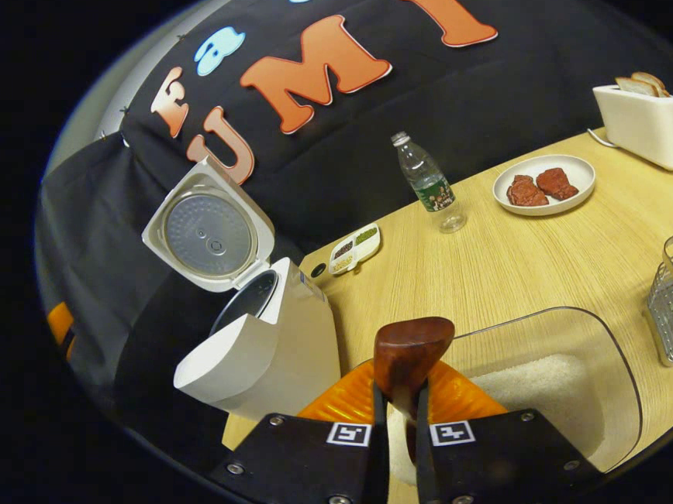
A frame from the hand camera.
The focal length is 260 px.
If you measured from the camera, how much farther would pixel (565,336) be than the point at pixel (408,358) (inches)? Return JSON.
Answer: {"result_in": 2.7}
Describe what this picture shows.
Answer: A gripper holds a brown wooden object over a clear container of white grains on a light wooden table, with an open white rice cooker, a plastic bottle, a plate of reddish-brown food and a white toaster with bread nearby, in front of a dark curtain with letters on it.
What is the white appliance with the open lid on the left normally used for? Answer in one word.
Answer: Cooking
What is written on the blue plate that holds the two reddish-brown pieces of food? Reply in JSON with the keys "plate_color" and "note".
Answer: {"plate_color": "white", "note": "The plate is white, not blue, and no writing can be seen on it."}
